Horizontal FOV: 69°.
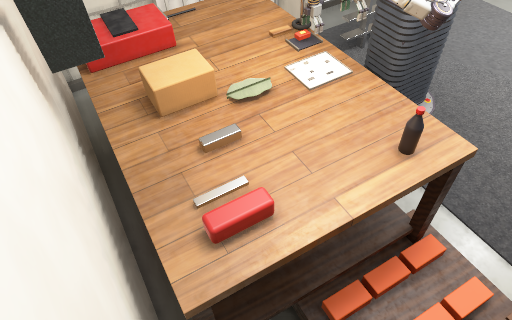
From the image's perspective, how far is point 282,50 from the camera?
2070 mm

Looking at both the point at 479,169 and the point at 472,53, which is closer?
the point at 479,169

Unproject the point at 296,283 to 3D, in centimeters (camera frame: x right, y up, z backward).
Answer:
(19.6, -59.9, -179.7)

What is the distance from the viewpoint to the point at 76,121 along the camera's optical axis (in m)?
2.43

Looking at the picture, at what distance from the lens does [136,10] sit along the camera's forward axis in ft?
7.12

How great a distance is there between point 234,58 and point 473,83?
2233 mm

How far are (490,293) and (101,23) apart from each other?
8.037ft

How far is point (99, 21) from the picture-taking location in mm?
2099

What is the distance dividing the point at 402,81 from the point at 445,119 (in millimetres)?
781

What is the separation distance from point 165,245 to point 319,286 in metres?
0.86

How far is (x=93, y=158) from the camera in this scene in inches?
96.29

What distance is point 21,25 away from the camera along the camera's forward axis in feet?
5.88

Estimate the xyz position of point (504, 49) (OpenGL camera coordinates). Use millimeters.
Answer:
(2305, 1025, -3438)

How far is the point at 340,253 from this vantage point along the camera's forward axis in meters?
1.89

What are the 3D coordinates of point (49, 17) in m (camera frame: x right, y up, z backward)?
(-0.706, 0.487, -1.267)

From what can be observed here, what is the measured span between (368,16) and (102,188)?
265.9 cm

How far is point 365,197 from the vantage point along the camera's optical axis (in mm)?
1376

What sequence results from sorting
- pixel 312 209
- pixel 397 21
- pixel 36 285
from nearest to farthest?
pixel 36 285, pixel 312 209, pixel 397 21

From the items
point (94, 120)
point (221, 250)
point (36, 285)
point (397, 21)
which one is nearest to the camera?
point (36, 285)

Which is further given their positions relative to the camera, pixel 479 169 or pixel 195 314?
pixel 479 169

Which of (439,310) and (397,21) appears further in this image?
(397,21)

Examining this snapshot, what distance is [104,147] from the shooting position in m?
2.83

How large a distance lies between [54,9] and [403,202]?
2.12 metres
